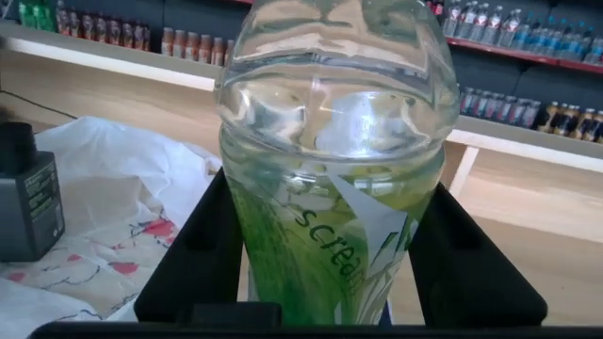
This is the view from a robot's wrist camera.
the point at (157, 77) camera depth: 0.454 m
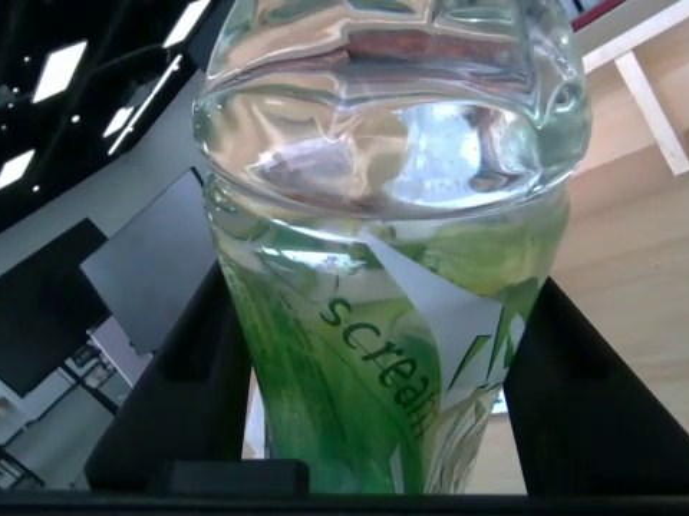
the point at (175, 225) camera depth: 1.047 m
